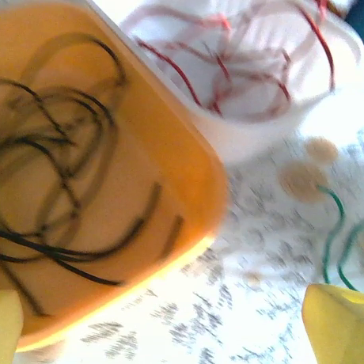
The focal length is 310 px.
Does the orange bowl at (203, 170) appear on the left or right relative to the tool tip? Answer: right
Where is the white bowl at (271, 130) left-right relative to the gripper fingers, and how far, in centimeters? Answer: 7.5 right
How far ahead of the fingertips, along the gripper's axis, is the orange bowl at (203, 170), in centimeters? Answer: 10.4
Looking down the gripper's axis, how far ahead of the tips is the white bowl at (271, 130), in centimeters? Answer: 13.3
